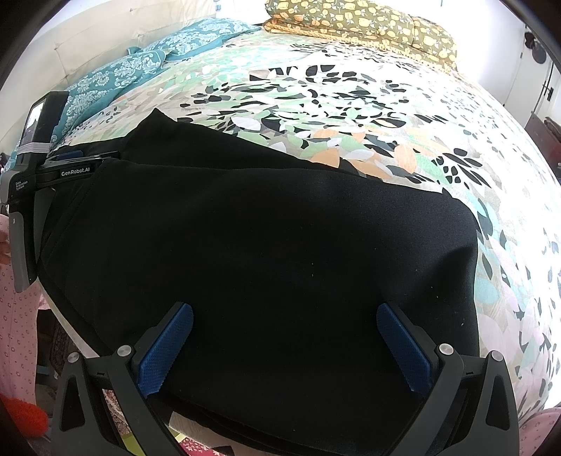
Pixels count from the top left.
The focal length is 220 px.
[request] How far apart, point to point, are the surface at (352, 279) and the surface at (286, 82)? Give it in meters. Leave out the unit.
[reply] 0.385
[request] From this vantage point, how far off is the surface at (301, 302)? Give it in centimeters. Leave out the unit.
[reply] 10.7
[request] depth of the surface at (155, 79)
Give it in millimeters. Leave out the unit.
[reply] 446
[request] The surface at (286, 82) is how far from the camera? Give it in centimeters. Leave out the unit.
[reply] 32.6
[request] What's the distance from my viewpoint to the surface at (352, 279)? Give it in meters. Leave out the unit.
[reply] 0.112
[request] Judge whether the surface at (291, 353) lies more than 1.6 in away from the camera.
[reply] yes
